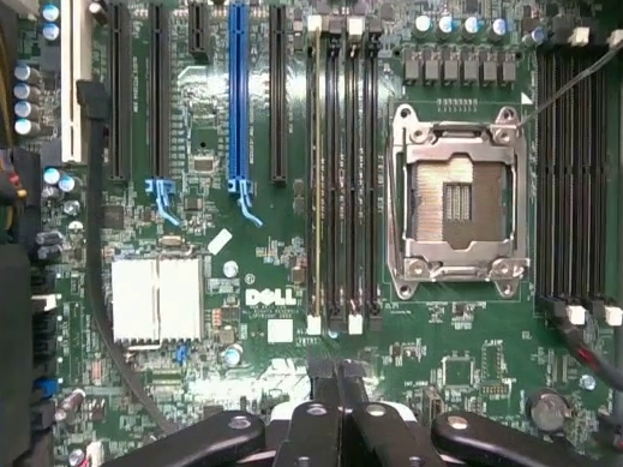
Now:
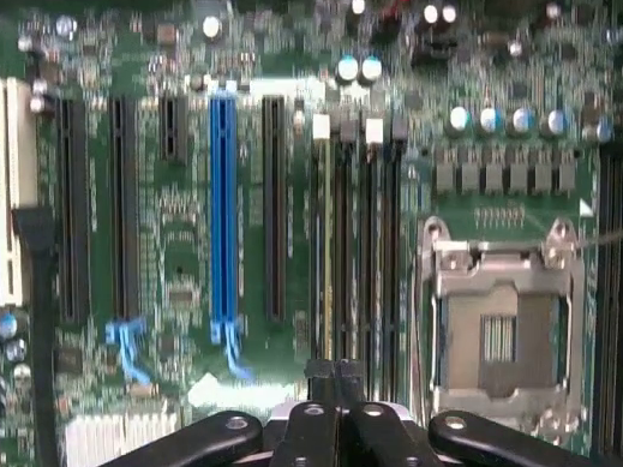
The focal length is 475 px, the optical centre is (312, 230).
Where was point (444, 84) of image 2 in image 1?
[412, 0]
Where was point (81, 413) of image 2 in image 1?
[122, 259]
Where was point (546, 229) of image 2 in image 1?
[495, 114]
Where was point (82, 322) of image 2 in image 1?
[125, 183]
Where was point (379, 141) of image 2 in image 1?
[360, 33]
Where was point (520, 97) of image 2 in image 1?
[472, 11]
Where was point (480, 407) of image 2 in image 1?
[444, 256]
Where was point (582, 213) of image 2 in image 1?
[524, 102]
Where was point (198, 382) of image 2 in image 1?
[216, 235]
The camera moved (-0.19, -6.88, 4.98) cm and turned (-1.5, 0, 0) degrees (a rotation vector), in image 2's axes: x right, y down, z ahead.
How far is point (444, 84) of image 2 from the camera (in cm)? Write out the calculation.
Match in image 1: (412, 0)
Lens distortion: small
Without the rotation = (412, 0) rotated by (1.5, 0, 0) degrees = (413, -16)
Shift in y = -16 - 84 = -100 px
Pixels from centre = -16 - 230 = -246 px
Depth = (focal length · move down - pixels from centre · move ahead) / shift = (475 · (-6.88) - (-246) · 4.98) / (-100) = (-3268 - (-1225.08)) / (-100) = -2042.92 / (-100) = 20.4 cm
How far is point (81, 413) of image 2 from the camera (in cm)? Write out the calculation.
Match in image 1: (122, 259)
Lens distortion: small
Without the rotation = (122, 259) rotated by (1.5, 0, 0) degrees = (122, 247)
Shift in y = 247 - 413 = -166 px
Pixels from centre = 247 - 230 = 17 px
Depth = (focal length · move down - pixels from centre · move ahead) / shift = (475 · (-6.88) - 17 · 4.98) / (-166) = (-3268 - 84.66) / (-166) = -3352.66 / (-166) = 20.2 cm
